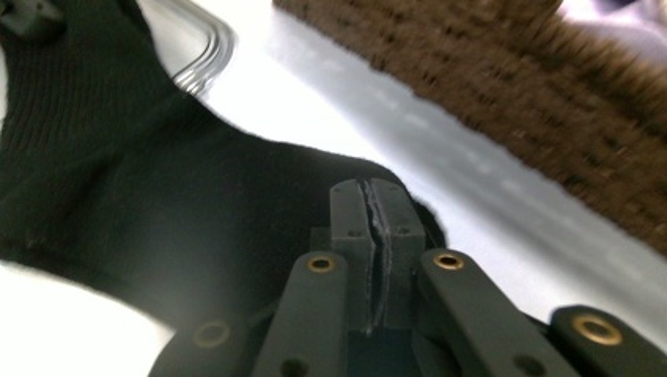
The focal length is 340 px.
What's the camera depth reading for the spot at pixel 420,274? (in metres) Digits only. 0.064
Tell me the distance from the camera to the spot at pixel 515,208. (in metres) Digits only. 0.140
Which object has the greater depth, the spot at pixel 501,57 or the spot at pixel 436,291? spot at pixel 501,57
